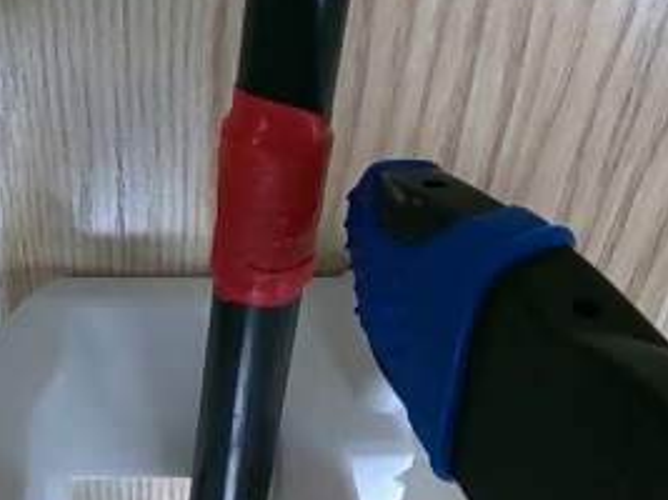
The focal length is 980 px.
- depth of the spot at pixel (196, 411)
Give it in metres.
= 0.156
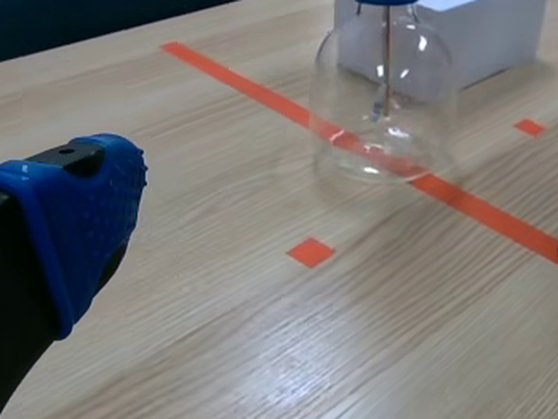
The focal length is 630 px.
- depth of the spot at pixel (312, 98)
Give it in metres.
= 0.404
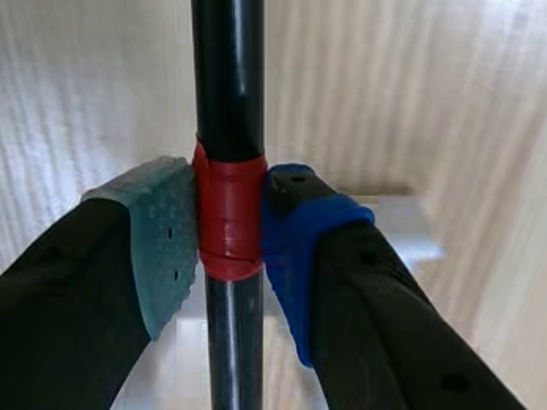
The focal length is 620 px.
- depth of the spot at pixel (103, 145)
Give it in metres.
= 0.160
